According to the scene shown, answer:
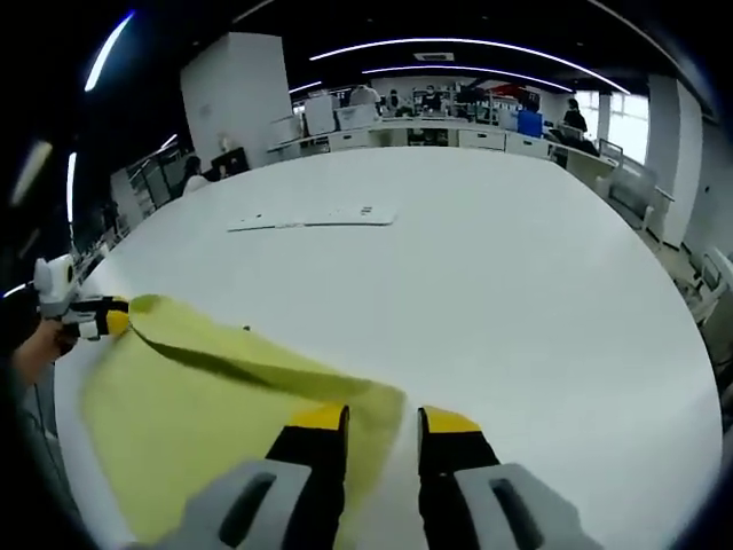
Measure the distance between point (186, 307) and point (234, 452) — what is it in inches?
7.53

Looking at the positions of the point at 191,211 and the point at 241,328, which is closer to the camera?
the point at 241,328

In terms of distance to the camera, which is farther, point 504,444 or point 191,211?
point 191,211

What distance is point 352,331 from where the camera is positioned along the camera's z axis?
174 mm

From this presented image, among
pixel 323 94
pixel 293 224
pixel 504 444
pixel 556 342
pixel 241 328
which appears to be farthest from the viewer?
pixel 323 94

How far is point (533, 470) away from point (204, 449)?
0.197 meters

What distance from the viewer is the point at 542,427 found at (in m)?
0.102

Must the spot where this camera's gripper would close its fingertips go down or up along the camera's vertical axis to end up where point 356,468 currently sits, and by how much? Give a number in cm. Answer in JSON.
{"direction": "down", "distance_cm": 3.6}

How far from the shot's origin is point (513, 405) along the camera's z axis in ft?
0.384

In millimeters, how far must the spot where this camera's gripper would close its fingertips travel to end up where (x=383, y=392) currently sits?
11

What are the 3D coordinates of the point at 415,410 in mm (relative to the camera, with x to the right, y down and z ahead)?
(21, 66, 126)

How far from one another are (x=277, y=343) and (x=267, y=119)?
2.995 meters

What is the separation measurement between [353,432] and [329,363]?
51 millimetres

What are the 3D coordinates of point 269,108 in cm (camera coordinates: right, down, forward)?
(-127.5, -218.9, 198.6)

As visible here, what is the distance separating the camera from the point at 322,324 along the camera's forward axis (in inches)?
7.14

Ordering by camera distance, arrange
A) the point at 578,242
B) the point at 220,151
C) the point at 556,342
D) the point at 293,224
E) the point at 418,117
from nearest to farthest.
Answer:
the point at 556,342 < the point at 578,242 < the point at 293,224 < the point at 220,151 < the point at 418,117

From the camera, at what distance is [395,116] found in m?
4.050

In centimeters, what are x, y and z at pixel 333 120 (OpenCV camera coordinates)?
(-40.7, -158.1, 175.4)

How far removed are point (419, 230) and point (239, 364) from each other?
228 mm

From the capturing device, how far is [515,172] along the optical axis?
458mm

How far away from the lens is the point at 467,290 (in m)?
0.191

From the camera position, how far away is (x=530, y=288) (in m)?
0.184

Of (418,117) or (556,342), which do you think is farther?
(418,117)

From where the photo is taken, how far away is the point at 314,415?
91mm

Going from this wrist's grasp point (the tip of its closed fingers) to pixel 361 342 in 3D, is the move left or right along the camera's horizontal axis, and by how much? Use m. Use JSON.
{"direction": "left", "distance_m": 0.023}

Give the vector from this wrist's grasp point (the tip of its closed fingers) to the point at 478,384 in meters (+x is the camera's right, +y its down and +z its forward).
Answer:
(0.049, -0.001, 0.004)

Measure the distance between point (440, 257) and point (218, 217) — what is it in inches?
20.00
